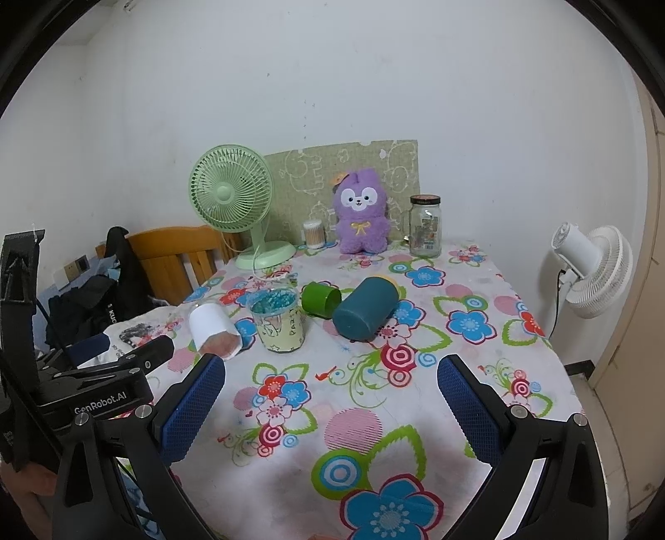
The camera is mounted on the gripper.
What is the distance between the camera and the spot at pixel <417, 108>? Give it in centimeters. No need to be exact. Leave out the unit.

53

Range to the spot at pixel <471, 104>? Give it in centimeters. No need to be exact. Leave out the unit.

49

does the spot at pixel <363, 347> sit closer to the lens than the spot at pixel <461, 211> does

yes

